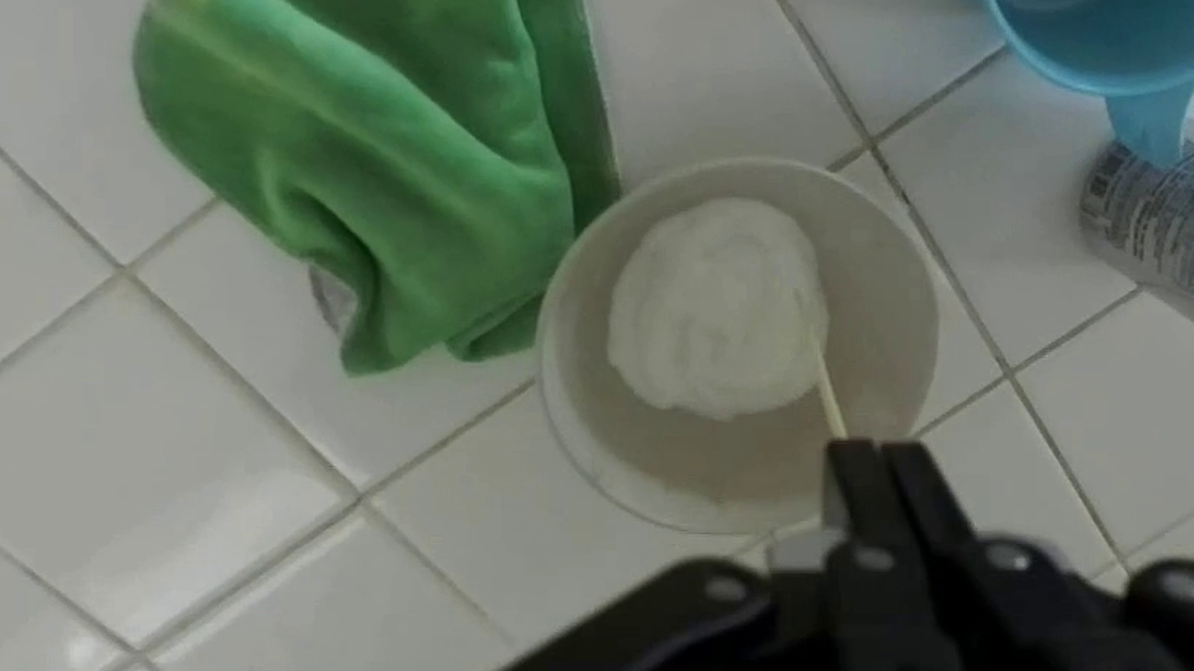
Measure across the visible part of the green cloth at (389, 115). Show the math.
True size ≈ 13.1 cm
Endpoints: (180, 157), (595, 74)
Size in the image = √((595 − 180)² + (157 − 74)²) = 423 px
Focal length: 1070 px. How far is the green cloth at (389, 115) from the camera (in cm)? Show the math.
Distance from the camera = focal length × true size / size in the image = 1070 × 13.1 / 423 = 33.1 cm
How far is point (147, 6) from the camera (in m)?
0.31
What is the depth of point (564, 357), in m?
0.34
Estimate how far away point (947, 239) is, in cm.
38.4
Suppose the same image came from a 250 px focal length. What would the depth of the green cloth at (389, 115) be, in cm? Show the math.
Distance from the camera = focal length × true size / size in the image = 250 × 13.1 / 423 = 7.7 cm
